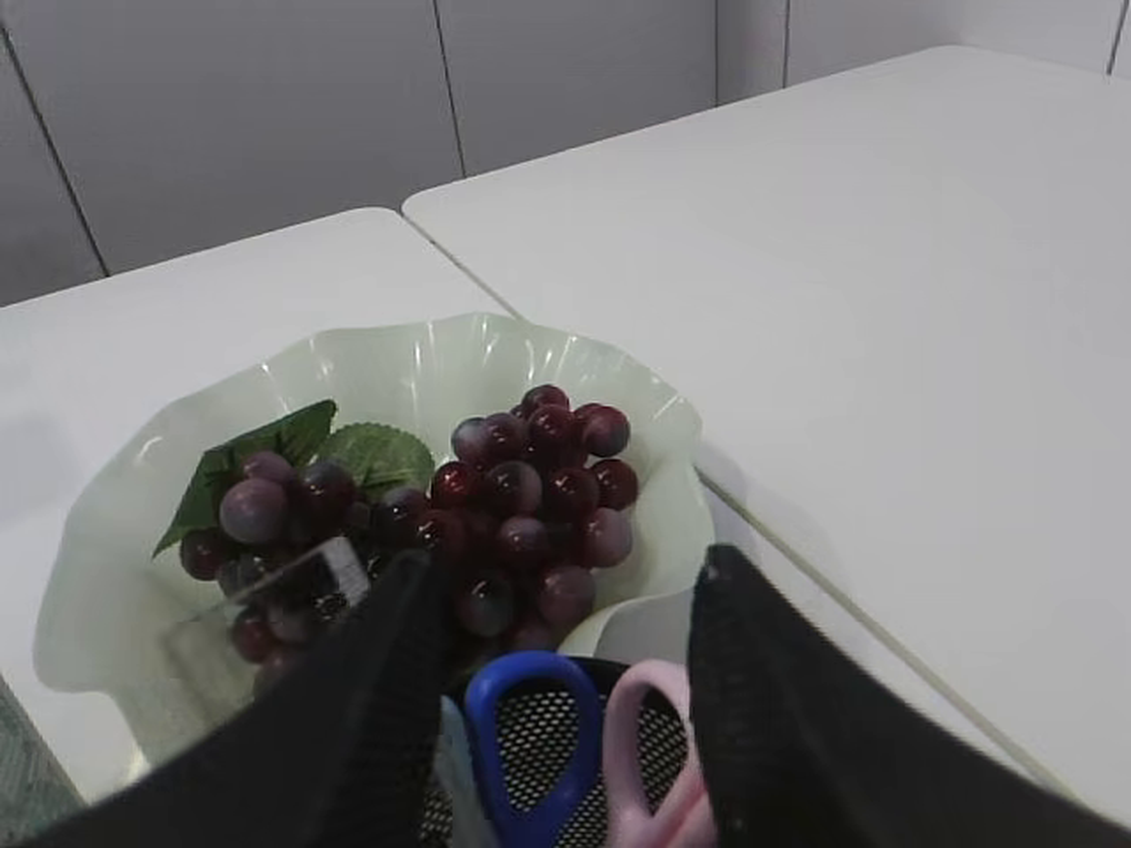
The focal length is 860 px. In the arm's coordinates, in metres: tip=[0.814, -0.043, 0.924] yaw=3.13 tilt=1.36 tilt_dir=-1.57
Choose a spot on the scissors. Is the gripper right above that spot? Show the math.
Scissors: pixel (584, 742)
Where the gripper would land: (568, 807)
Offset right in the image ≈ 0.004 m
Offset up in the image ≈ 0.009 m
Image right, in the arm's axes = (cos(yaw), sin(yaw)) = (cos(3.13), sin(3.13)) = (-1.000, 0.012)
Image up, in the arm's axes = (-sin(yaw), cos(yaw)) = (-0.012, -1.000)
Move = offset right × image right + offset up × image up = 0.004 × (-1.000, 0.012) + 0.009 × (-0.012, -1.000) = (-0.004, -0.009) m
Target = tip + move = (0.814, -0.043) + (-0.004, -0.009) = (0.810, -0.052) m
Distance to move = √((-0.004)² + (-0.009)²) = 0.010 m
Lined up (within 0.02 m)? 0.010 < 0.02, so yes
